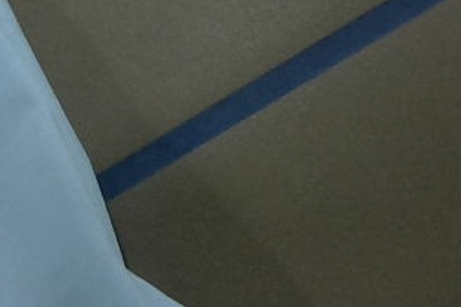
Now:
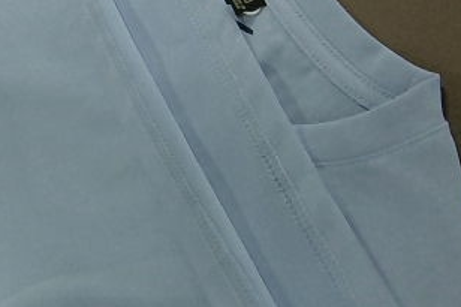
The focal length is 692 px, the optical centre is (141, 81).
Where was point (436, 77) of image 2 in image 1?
out of view
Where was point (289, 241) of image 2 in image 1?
out of view
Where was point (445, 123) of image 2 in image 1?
out of view
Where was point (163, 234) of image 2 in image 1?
out of view
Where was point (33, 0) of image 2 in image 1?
out of view
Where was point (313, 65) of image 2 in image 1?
out of view
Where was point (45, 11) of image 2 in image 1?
out of view
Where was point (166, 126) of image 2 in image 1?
out of view
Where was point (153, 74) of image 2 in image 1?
out of view
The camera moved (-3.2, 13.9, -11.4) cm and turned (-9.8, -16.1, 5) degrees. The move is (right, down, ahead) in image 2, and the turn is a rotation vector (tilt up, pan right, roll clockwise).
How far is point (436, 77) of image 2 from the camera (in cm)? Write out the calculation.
Same point in image 1: out of view, so can't triangulate
Estimated depth ~ 26.9 cm
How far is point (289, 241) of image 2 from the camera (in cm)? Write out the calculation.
Same point in image 1: out of view, so can't triangulate
Estimated depth ~ 28.8 cm
